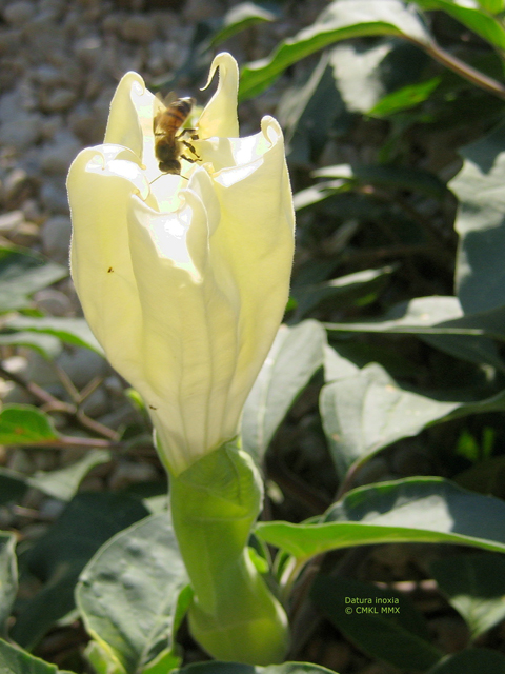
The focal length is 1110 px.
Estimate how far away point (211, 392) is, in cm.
22.3
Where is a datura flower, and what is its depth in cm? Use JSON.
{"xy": [185, 262], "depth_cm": 19.9}
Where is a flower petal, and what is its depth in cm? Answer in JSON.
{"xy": [183, 333], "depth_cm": 20.7}
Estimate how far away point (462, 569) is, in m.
0.31
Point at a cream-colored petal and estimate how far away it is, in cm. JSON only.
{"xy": [256, 249], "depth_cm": 20.9}
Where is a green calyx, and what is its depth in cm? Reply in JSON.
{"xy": [225, 559], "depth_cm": 24.9}
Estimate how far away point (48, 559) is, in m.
0.34
